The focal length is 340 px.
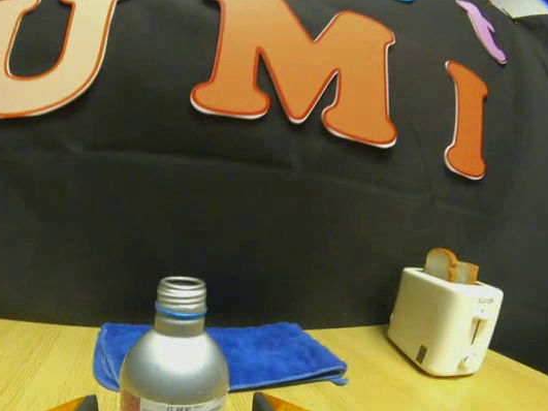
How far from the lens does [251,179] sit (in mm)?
473

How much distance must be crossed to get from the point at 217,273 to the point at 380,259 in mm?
312

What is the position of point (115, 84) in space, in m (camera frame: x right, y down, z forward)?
(-0.198, -0.199, 0.388)

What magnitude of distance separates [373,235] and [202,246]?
0.313 meters

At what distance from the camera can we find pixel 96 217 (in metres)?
0.398

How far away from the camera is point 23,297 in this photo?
1.179 ft

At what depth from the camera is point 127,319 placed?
43.1 centimetres

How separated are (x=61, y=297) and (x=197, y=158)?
0.307 m

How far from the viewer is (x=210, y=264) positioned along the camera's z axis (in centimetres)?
46.7

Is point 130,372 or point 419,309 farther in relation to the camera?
point 419,309

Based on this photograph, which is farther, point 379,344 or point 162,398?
point 379,344

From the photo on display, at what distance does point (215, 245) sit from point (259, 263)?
7.9cm

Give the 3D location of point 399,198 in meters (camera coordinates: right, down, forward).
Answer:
(0.238, -0.023, 0.590)

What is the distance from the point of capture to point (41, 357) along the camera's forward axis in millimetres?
282

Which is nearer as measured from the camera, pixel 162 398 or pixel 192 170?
pixel 162 398

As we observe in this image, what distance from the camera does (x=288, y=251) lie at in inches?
20.29

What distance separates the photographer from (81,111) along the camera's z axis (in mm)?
373

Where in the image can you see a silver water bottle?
(173, 400)
